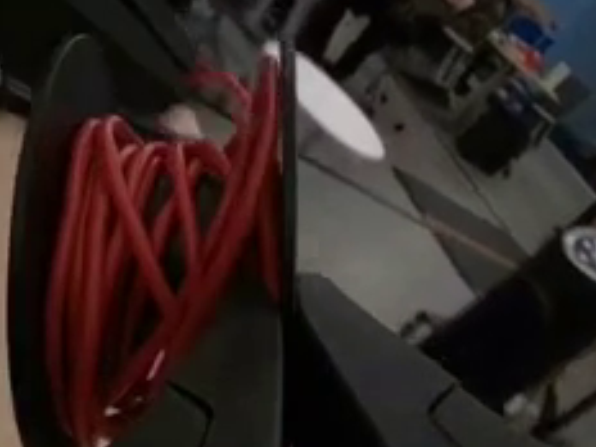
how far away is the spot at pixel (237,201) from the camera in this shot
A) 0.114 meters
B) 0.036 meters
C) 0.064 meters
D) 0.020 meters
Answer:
A
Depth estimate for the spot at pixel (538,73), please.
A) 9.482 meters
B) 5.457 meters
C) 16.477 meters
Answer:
B
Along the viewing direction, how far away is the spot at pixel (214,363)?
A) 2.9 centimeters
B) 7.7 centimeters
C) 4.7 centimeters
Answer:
B
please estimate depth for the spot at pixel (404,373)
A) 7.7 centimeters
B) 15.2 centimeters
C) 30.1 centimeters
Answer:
A
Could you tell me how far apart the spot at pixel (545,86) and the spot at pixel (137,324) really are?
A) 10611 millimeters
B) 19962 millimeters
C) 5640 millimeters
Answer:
C
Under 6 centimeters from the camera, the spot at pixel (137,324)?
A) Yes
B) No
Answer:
B
